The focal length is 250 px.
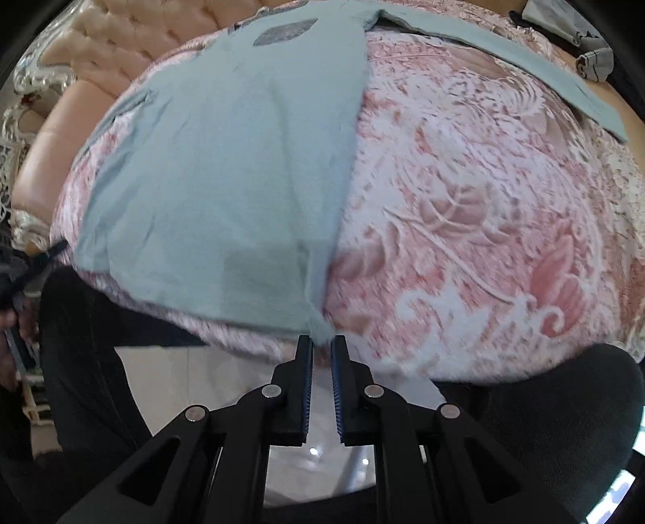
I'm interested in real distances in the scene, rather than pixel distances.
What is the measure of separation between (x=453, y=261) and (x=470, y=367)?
0.155 ft

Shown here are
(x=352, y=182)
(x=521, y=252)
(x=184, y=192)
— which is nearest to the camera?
(x=521, y=252)

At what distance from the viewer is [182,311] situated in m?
0.134

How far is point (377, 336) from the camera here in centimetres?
10.6

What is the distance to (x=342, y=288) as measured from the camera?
114 millimetres

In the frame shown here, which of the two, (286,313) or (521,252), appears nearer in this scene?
(521,252)

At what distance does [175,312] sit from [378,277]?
12.0 cm

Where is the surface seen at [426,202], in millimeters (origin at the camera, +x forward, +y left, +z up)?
(103, -48, 33)

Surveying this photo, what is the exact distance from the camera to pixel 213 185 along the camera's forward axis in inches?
5.69

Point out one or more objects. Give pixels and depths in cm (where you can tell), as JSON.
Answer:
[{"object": "pale floor", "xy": [181, 383]}, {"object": "pink floral bedspread", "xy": [464, 202], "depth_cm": 9.6}, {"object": "pale blue-green shirt", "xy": [225, 169], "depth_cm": 14.2}]

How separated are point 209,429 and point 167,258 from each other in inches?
4.89

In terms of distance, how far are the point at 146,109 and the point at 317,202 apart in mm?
386

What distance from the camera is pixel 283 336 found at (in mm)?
119

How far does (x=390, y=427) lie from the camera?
61 mm

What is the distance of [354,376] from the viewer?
0.284 ft

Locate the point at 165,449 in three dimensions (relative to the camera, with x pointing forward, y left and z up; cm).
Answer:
(4.8, 4.4, -4.9)

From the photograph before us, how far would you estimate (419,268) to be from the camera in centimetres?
10.0

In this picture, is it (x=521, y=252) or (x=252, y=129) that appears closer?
(x=521, y=252)
